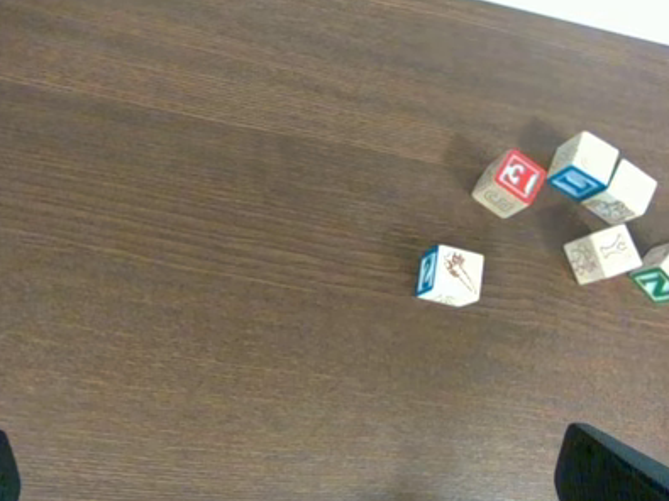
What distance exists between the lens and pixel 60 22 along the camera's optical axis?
360 millimetres

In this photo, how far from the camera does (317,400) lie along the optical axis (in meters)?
0.339

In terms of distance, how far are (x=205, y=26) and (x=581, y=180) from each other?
287 mm

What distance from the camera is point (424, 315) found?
371 mm

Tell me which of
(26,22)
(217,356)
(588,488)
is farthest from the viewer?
(26,22)

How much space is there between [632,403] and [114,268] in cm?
36.0

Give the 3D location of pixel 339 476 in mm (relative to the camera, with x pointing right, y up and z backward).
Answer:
(3, -137, -331)

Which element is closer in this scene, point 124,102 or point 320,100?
point 124,102

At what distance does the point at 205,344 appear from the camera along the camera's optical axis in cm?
33.1

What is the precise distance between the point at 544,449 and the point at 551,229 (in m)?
0.154

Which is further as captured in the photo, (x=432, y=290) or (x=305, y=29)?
(x=305, y=29)

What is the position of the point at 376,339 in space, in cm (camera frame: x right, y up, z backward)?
(2.7, -5.8, -35.9)

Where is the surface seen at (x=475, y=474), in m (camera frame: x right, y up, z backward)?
(0.088, -0.142, -0.352)

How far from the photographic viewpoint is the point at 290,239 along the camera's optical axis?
0.362 m

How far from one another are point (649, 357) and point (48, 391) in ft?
1.317

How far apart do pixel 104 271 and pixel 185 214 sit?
0.062 meters

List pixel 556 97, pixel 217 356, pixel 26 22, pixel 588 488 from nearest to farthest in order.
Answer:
1. pixel 588 488
2. pixel 217 356
3. pixel 26 22
4. pixel 556 97

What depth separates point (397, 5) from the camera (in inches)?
16.95

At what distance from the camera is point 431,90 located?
418 mm

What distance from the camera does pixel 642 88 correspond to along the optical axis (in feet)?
1.539

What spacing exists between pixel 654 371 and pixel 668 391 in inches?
0.65

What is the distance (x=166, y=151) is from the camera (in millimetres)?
356
